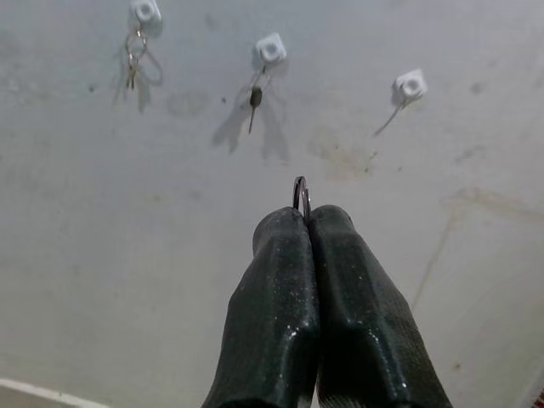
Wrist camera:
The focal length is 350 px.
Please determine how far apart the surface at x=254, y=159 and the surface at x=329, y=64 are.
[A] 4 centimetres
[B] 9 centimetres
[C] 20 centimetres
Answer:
C
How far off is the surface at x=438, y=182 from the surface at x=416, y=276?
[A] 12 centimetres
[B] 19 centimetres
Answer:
B
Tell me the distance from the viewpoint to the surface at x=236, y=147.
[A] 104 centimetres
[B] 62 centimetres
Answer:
B
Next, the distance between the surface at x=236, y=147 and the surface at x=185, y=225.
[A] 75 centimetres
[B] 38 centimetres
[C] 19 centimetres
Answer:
C
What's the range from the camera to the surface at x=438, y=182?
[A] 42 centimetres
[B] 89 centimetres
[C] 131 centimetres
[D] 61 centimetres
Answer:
D
